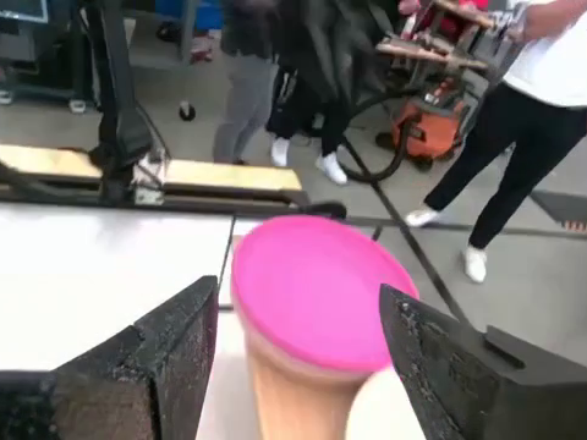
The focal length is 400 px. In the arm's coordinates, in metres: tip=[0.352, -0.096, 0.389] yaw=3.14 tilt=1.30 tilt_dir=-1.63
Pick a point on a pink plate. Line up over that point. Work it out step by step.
Pink plate: at (311, 269)
Where the gripper would land: below the image
Offset right in the image ≈ 0.084 m
Offset up in the image ≈ 0.220 m
Image right, in the arm's axes = (cos(yaw), sin(yaw)) = (cos(3.14), sin(3.14)) = (-1.000, 0.002)
Image up, in the arm's axes = (-sin(yaw), cos(yaw)) = (-0.002, -1.000)
Move = offset right * image right + offset up * image up = 0.084 * (-1.000, 0.002) + 0.220 * (-0.002, -1.000) = (-0.084, -0.220) m
New position = tip + move = (0.352, -0.096) + (-0.084, -0.220) = (0.268, -0.316) m
Length of the move = sqrt((-0.084)^2 + (-0.220)^2) = 0.235 m
Lined up already (within 0.02 m)? 0.235 >= 0.02, so no
